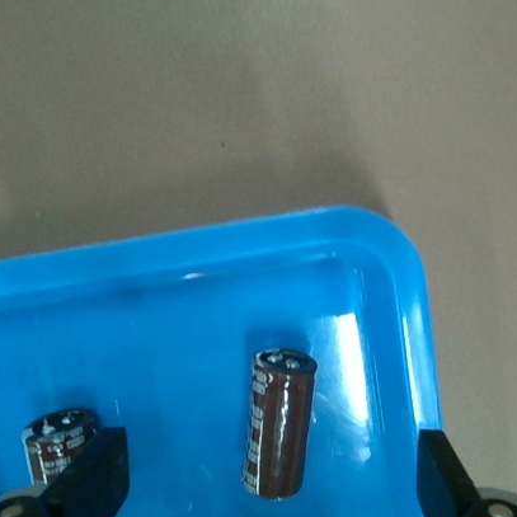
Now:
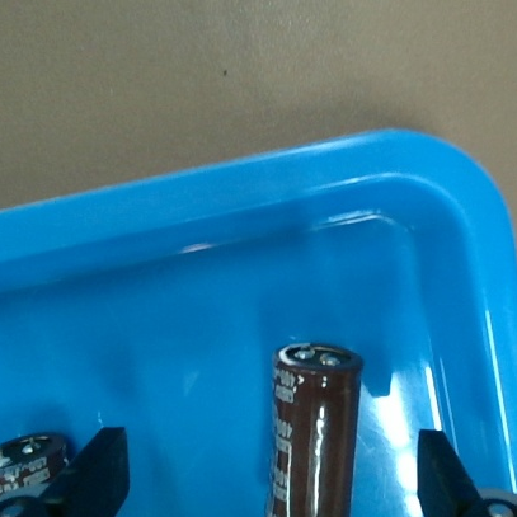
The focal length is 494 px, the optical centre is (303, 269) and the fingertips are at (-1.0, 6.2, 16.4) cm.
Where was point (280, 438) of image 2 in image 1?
[254, 419]
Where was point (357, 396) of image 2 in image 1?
[311, 391]
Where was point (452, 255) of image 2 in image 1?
[384, 294]
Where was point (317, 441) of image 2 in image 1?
[281, 422]
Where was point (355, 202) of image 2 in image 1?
[316, 249]
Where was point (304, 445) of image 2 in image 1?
[271, 424]
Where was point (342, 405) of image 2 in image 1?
[300, 398]
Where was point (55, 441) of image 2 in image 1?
[86, 415]
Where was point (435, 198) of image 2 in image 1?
[372, 256]
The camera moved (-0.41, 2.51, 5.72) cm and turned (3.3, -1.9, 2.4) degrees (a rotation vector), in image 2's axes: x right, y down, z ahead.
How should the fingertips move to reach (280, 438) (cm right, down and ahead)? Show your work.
In image 1: (254, 419)
Lens distortion: small, but the parallax is too slight for a reliable depth
Depth by eye ≈ 15.6 cm
Right of the camera = (x - centre x) * depth / focal length = (280 - 303) * 15.6 / 494 = -0.7 cm
Down from the camera = (y - centre y) * depth / focal length = (438 - 269) * 15.6 / 494 = 5.3 cm
Offset = (right, down, depth) - fingertips = (-0.7, 5.3, 15.6) - (-1.0, 6.2, 16.4) = (0.3, -0.9, -0.8) cm
Between the fingers? yes
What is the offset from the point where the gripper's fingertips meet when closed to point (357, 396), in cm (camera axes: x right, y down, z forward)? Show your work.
In image 1: (311, 391)
Lens distortion: small
Without the rotation = (311, 391) rotated by (-3.3, 1.9, -2.4) degrees = (333, 421)
Disparity in y = 421 - 396 = 25 px
Pixels from centre = 421 - 269 = 152 px
Depth = (focal length * move down - pixels from centre * move ahead) / disparity = (494 * 2.51 - 152 * 5.72) / 25 = (1239.94 - 869.44) / 25 = 370.5 / 25 = 14.8 cm
Right of the camera = (x - centre x) * depth / focal length = (357 - 303) * 14.8 / 494 = 1.6 cm
Down from the camera = (y - centre y) * depth / focal length = (396 - 269) * 14.8 / 494 = 3.8 cm
Offset = (right, down, depth) - fingertips = (1.6, 3.8, 14.8) - (-1.0, 6.2, 16.4) = (2.6, -2.4, -1.6) cm
Between the fingers? no
